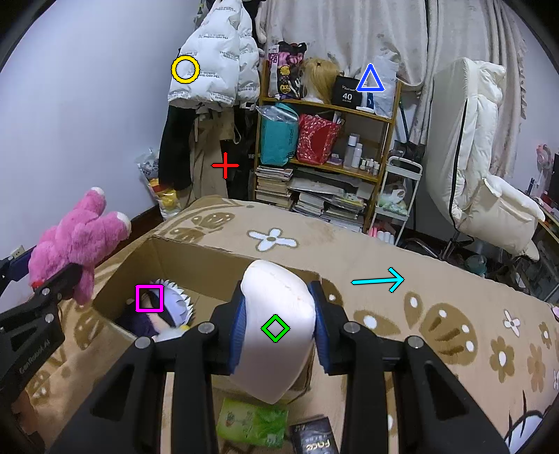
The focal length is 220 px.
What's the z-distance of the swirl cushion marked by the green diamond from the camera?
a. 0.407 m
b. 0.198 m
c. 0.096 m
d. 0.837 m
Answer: c
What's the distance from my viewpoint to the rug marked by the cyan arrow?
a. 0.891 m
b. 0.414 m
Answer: b
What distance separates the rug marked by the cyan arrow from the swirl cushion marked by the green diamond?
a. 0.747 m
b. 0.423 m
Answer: b
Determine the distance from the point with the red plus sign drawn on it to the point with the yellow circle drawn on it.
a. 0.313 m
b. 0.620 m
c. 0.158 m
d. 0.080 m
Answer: b
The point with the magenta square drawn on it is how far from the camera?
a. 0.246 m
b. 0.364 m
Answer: a
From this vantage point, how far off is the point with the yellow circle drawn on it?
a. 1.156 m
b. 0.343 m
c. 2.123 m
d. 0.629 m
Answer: d
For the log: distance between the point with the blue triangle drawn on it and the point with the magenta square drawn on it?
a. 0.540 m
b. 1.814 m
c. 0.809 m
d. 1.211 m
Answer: d
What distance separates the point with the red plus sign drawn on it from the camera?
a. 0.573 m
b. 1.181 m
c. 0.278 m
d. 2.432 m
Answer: b
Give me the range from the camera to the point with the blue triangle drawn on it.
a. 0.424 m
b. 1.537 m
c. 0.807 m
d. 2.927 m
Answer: c
